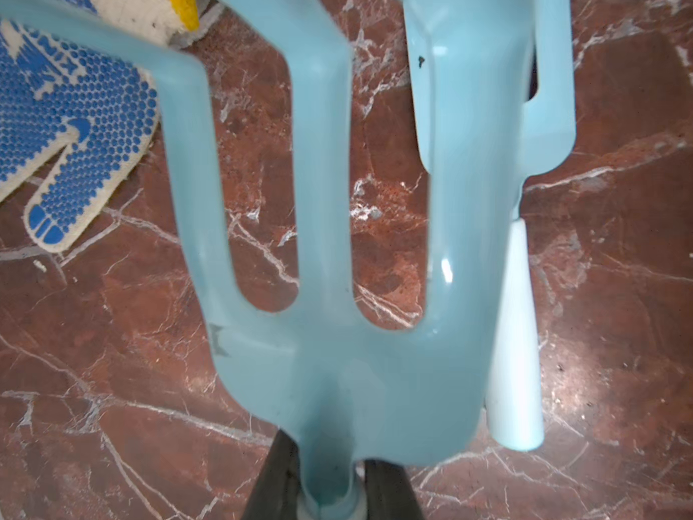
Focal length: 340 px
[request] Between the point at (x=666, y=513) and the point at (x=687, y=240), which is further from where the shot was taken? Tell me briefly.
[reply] Farther: the point at (x=666, y=513)
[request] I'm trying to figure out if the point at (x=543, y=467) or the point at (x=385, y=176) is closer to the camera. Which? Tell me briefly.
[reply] The nearer one is the point at (x=385, y=176).
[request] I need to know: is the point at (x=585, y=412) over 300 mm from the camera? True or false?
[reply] False.
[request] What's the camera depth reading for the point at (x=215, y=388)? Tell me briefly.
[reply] Somewhere near 200 mm.
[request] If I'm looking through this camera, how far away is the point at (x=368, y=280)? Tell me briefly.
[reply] Close to 176 mm.
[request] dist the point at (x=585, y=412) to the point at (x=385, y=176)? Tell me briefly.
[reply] That's roughly 155 mm.
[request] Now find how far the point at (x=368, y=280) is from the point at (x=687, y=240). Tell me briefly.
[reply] The distance is about 145 mm.
